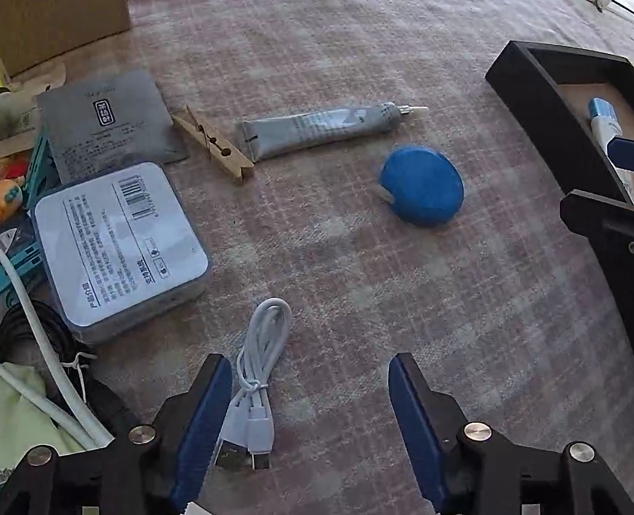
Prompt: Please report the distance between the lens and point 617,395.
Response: 19.0cm

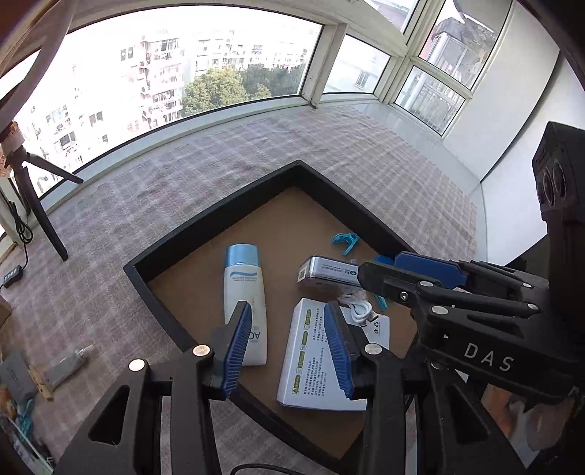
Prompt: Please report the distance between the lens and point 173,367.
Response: 6.6cm

